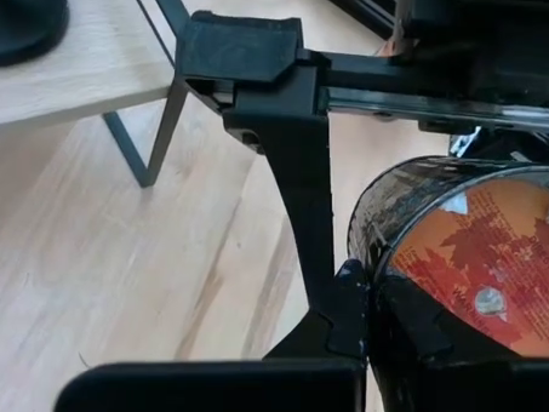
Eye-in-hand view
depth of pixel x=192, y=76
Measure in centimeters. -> 11.1 cm.
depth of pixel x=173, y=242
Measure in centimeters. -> 32.9 cm.
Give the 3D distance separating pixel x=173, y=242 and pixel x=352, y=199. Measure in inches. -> 7.4 in.
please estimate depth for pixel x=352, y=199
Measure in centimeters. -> 41.5 cm.
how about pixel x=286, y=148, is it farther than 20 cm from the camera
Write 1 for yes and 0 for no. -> 0
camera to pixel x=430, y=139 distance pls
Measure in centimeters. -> 49.9 cm.
